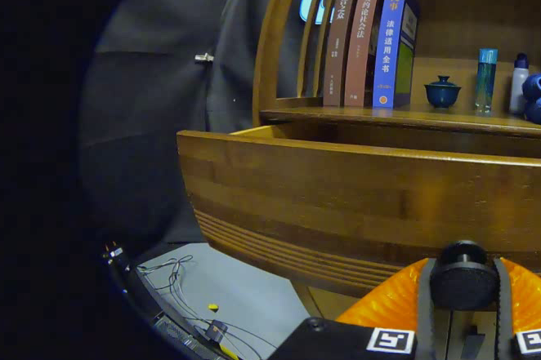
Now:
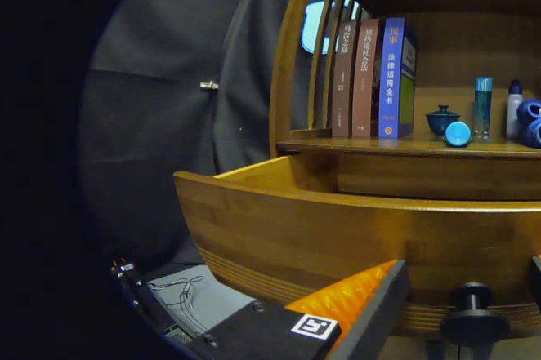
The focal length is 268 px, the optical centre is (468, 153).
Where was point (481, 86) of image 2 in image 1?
[486, 57]
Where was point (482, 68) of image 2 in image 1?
[487, 42]
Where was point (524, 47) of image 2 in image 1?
[532, 24]
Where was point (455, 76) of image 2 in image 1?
[458, 48]
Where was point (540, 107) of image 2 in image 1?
out of view
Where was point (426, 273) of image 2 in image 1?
moved
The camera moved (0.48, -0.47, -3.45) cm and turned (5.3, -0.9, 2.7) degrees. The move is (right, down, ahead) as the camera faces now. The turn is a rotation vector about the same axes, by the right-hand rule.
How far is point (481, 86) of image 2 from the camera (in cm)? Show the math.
Match in image 1: (486, 57)
Lens distortion: too large to triangulate
Depth by eye: about 53.7 cm
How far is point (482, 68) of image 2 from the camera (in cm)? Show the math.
Match in image 1: (487, 42)
Lens distortion: too large to triangulate
Depth by eye: about 63.0 cm
